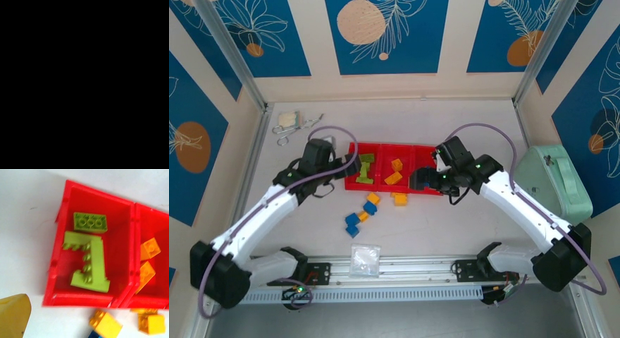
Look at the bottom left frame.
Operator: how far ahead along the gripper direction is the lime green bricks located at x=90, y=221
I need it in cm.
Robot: Roughly 20.8 centimeters ahead of the tips.
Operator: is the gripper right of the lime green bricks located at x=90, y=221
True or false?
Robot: true
